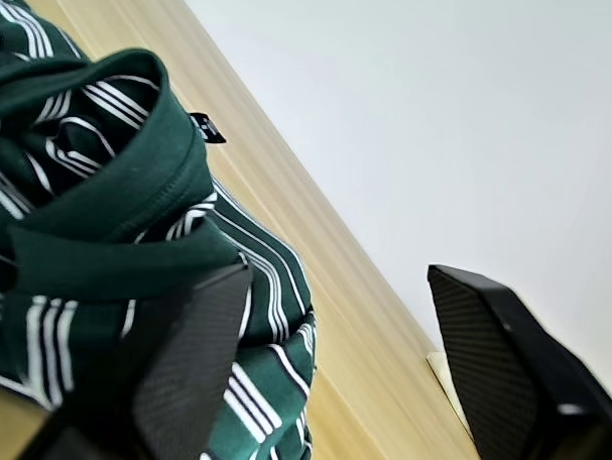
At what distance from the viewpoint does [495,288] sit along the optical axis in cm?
6.9

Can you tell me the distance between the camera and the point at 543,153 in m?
0.580

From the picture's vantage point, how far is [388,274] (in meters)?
0.685

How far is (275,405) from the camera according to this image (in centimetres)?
10.7

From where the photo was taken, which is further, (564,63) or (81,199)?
(564,63)

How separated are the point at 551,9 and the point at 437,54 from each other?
0.189 metres

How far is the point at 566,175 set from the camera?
22.82 inches

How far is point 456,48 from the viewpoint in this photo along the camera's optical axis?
1.882 feet

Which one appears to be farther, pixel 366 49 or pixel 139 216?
pixel 366 49

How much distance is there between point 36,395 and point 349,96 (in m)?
0.648

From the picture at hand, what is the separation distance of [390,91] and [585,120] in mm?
349

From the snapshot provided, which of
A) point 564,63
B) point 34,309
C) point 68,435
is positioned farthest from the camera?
point 564,63

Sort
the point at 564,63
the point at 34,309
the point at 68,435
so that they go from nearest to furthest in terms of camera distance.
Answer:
the point at 68,435 < the point at 34,309 < the point at 564,63

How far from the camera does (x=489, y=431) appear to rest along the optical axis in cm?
6.4

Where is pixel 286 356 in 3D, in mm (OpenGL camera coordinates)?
(-8, -51, -119)

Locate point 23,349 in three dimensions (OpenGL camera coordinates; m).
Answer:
(-0.085, -0.036, -0.089)

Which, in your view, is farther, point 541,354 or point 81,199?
point 81,199

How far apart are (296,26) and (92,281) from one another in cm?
66.8

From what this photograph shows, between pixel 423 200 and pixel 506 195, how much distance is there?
154mm

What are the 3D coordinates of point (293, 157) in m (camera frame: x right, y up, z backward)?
(-0.026, 0.154, -0.671)

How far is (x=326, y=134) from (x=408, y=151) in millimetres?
172

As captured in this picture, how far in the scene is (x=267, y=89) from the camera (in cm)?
66.1

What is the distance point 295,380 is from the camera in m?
0.118
